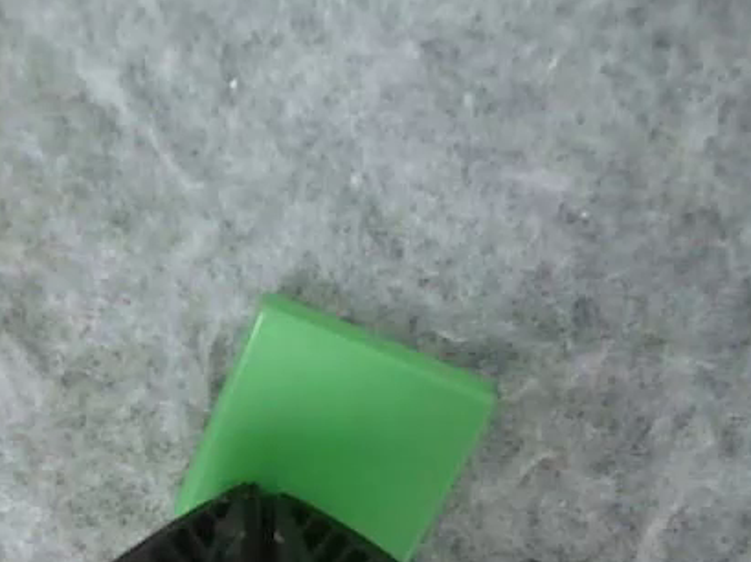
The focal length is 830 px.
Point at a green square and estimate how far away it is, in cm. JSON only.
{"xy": [346, 419], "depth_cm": 11.8}
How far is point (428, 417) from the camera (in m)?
0.118
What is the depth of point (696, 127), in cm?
12.3
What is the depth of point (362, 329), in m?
0.119
